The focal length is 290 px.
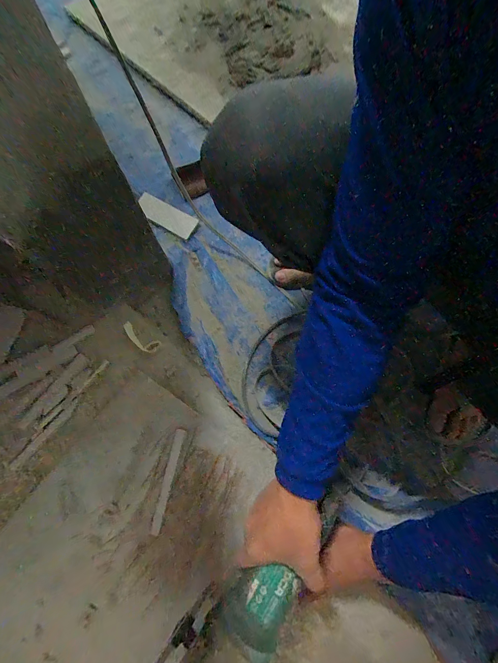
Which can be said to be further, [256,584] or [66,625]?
[66,625]

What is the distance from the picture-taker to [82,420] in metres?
0.48

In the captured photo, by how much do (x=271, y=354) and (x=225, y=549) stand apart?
1.065 ft

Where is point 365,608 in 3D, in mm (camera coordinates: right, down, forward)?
(172, 411, 425)

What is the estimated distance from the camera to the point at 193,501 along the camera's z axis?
0.44 meters

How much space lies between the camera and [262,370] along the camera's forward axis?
569 millimetres

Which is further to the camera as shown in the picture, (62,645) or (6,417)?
(6,417)

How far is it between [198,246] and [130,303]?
19.4 centimetres

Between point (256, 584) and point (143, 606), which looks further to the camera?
point (143, 606)

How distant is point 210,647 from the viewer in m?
0.29

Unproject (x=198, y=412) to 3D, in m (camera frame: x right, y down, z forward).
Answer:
(-0.086, 0.139, 0.487)

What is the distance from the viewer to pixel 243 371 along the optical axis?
56.6 centimetres

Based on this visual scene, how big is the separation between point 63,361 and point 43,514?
0.771 feet

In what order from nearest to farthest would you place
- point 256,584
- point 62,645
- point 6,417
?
point 256,584 → point 62,645 → point 6,417

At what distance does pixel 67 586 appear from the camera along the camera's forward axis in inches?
16.02

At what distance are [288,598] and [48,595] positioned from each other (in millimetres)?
349

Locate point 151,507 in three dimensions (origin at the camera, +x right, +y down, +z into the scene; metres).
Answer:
(-0.148, 0.266, 0.433)

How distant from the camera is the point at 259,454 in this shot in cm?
46.9

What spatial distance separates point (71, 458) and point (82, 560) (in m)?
0.14

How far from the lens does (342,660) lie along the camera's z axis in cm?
40.4

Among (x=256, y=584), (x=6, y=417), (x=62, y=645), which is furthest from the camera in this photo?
(x=6, y=417)

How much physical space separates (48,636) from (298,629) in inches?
13.77

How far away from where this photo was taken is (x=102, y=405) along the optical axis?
0.48 meters
